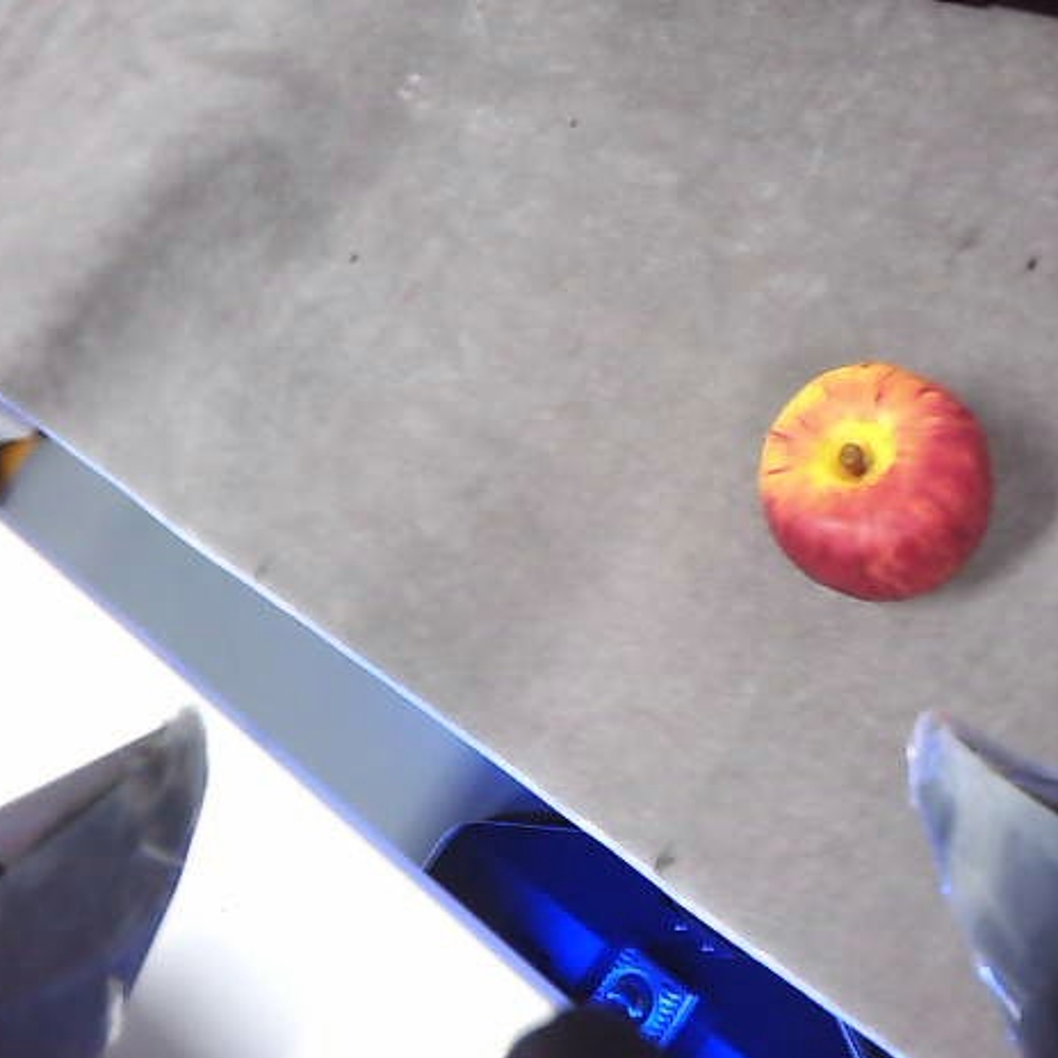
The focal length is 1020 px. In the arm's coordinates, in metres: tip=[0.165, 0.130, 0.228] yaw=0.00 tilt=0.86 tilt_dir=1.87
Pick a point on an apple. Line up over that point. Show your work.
Apple: at (874, 479)
Where the gripper would land: (789, 913)
Offset right in the picture ≈ 0.043 m
Offset up in the picture ≈ 0.114 m
Picture right, in the arm's axes = (cos(yaw), sin(yaw)) = (cos(0.00), sin(0.00)) = (1.000, 0.000)
Picture up, in the arm's axes = (-sin(yaw), cos(yaw)) = (0.000, 1.000)
Move = offset right × picture right + offset up × picture up = 0.043 × (1.000, 0.000) + 0.114 × (0.000, 1.000) = (0.043, 0.114) m
Goal = tip + move = (0.165, 0.130) + (0.043, 0.114) = (0.208, 0.244) m
Distance to move = √(0.043² + 0.114²) = 0.122 m
Lined up before the move (within 0.02 m)? 0.122 ≥ 0.02, so no
